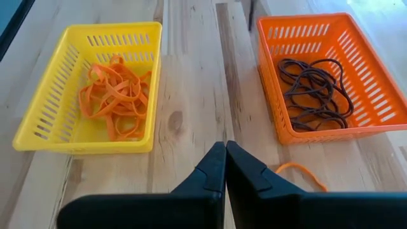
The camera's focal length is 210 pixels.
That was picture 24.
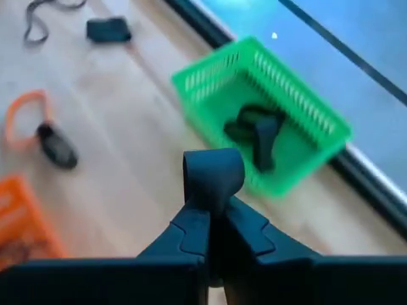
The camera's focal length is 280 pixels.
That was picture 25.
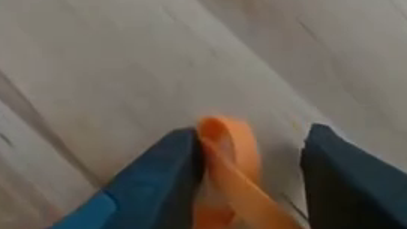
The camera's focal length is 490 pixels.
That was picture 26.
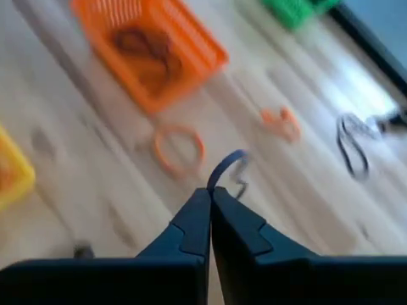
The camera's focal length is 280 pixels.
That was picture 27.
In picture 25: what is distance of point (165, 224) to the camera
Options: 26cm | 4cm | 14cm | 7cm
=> 26cm
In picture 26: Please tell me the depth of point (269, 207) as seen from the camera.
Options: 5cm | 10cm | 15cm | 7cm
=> 10cm
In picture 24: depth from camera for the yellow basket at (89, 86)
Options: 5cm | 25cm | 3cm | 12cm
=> 25cm
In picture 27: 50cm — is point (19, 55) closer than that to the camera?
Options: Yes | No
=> Yes
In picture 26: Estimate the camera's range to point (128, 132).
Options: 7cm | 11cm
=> 11cm
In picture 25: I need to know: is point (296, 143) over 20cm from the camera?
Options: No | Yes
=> Yes
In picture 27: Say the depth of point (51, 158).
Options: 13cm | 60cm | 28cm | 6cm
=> 28cm
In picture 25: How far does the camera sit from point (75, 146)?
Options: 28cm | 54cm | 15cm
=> 28cm
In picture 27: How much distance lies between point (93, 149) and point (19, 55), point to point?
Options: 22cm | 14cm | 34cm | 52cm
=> 14cm
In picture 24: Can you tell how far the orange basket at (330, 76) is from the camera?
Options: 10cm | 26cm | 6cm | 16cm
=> 26cm
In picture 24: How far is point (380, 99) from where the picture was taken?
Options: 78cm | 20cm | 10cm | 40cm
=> 20cm
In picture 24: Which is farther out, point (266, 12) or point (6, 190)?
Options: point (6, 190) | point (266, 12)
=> point (266, 12)
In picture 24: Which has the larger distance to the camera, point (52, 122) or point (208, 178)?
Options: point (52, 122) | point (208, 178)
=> point (52, 122)
